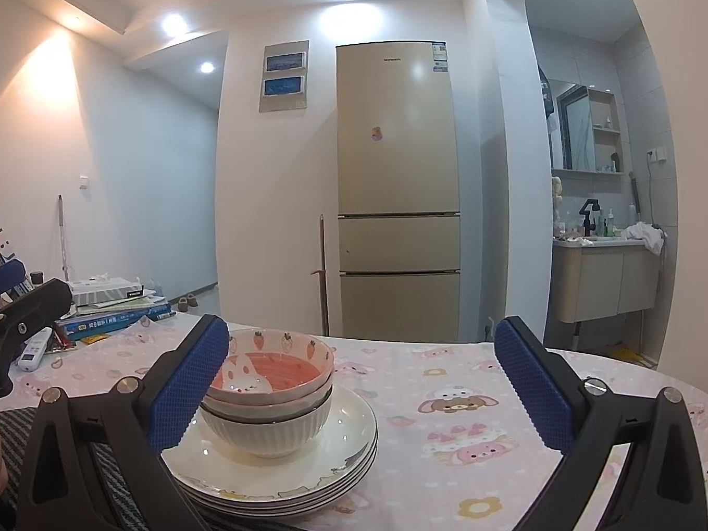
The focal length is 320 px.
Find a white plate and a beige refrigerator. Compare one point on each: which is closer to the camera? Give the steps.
White plate: at (210, 466), depth ≈ 18.8 cm
Beige refrigerator: at (395, 121), depth ≈ 133.3 cm
Depths: 18.8 < 133.3
Closer: white plate
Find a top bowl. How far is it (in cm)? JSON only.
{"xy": [271, 365], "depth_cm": 27.9}
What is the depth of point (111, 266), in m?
2.124
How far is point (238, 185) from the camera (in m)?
1.933
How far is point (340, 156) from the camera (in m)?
1.362
